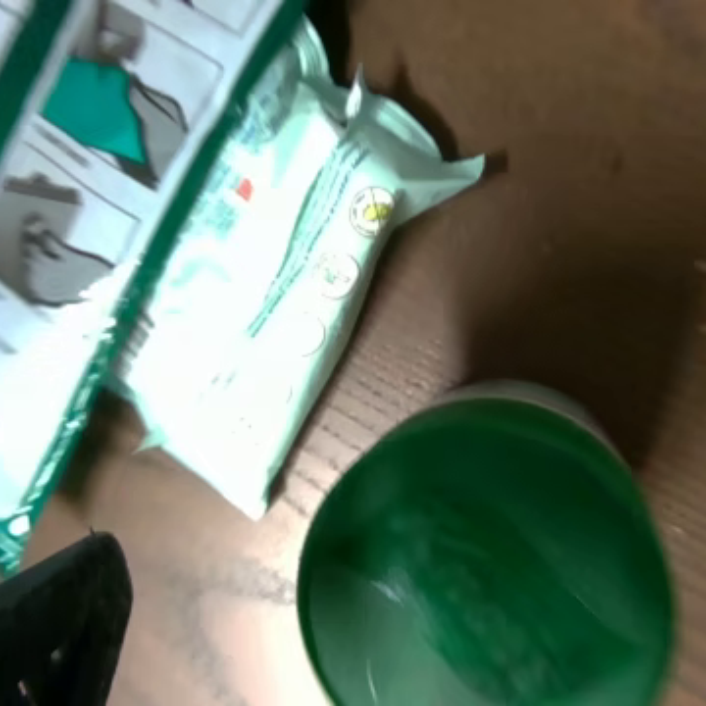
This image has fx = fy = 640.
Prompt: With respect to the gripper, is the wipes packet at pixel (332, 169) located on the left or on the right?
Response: Left.

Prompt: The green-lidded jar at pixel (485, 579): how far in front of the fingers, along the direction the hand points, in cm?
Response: 0.9 centimetres.

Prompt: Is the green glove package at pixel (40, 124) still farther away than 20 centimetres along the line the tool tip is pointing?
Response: No.

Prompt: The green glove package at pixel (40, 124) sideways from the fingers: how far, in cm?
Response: Left: 11.6 centimetres.

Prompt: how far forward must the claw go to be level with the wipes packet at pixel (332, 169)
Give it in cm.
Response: 9.7 centimetres.

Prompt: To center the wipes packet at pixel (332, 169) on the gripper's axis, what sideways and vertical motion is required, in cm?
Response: Left: 2.8 centimetres and up: 4.5 centimetres.

